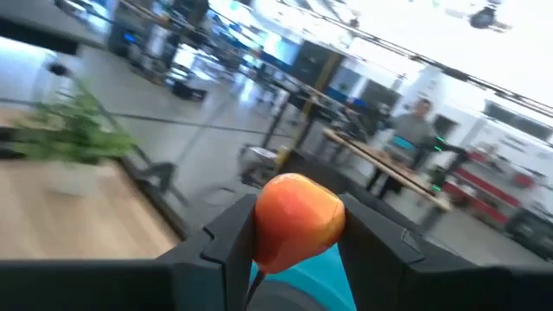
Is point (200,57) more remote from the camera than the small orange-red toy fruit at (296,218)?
yep
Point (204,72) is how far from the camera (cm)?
483.5 cm
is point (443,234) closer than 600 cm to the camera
yep
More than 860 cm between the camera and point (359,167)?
nope
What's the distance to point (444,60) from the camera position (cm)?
383.1 cm
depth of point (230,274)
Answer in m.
0.067 m
